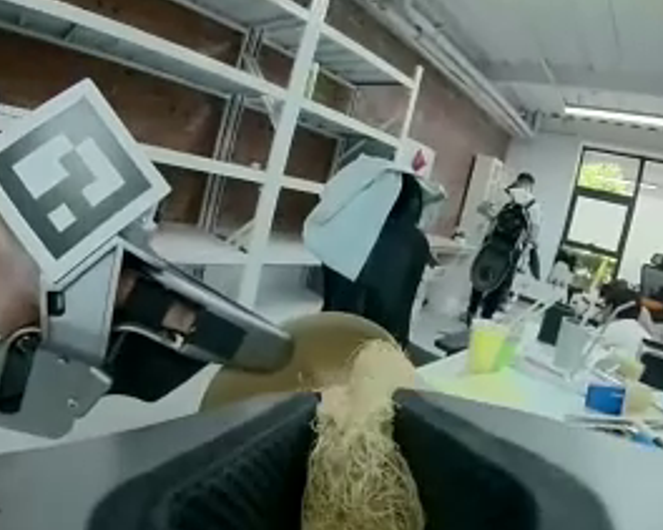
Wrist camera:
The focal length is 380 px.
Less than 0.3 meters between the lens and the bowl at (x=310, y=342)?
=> Yes.
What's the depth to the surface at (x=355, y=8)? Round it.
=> Roughly 2.6 meters from the viewpoint.
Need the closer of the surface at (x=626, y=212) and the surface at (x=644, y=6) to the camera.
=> It looks like the surface at (x=644, y=6) is nearer.
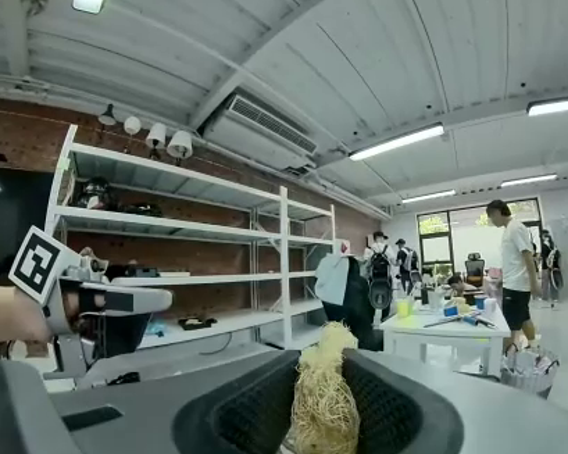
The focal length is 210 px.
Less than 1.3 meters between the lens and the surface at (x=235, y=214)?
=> No.
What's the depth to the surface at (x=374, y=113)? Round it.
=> Roughly 2.3 meters from the viewpoint.
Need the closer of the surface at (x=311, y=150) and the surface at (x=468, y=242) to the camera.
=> It looks like the surface at (x=311, y=150) is nearer.
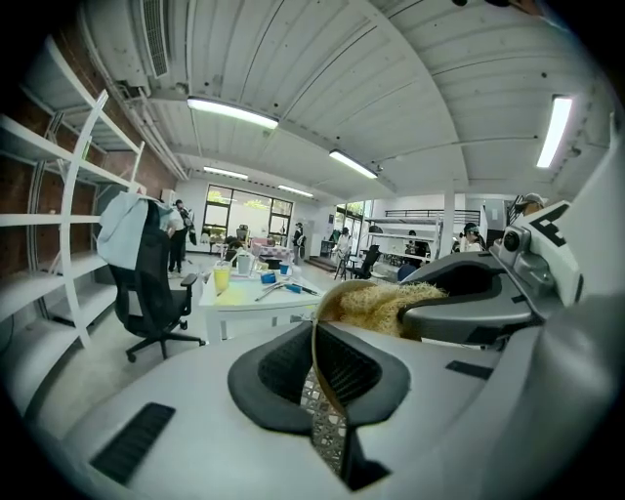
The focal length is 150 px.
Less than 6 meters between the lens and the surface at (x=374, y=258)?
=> Yes.
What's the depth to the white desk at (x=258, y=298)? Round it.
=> Roughly 0.6 meters from the viewpoint.
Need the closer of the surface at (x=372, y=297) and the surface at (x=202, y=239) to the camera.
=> It looks like the surface at (x=372, y=297) is nearer.
